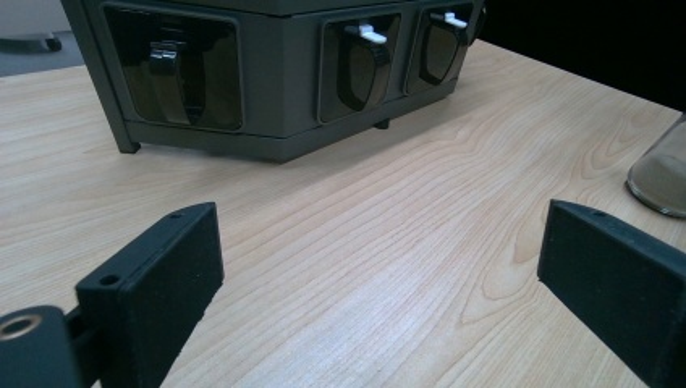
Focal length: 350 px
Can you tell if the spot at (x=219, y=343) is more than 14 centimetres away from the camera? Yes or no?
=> yes
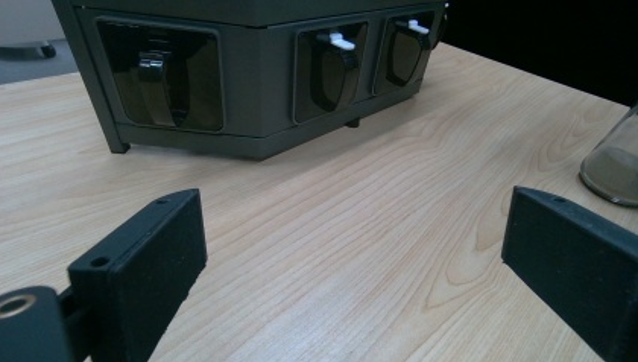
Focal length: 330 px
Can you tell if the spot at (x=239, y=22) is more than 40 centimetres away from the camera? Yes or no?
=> no
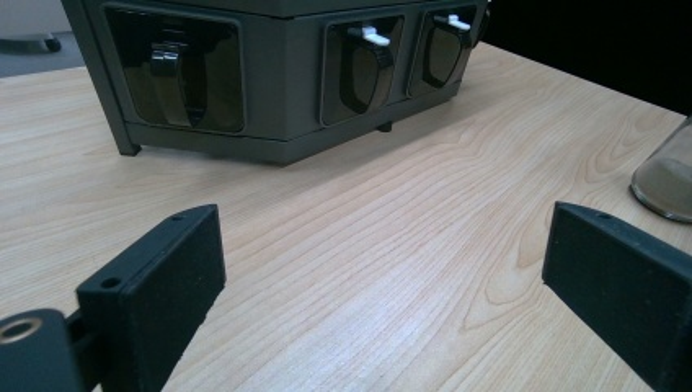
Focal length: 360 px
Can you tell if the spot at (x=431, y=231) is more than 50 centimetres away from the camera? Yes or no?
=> no
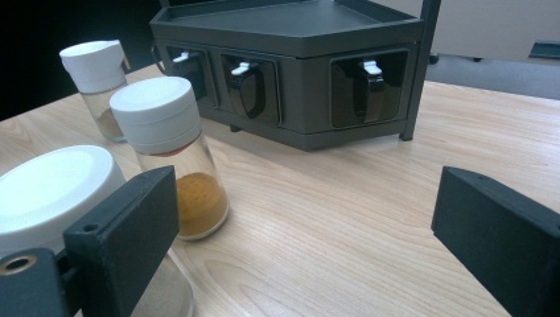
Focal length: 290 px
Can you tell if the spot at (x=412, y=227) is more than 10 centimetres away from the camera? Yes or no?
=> yes
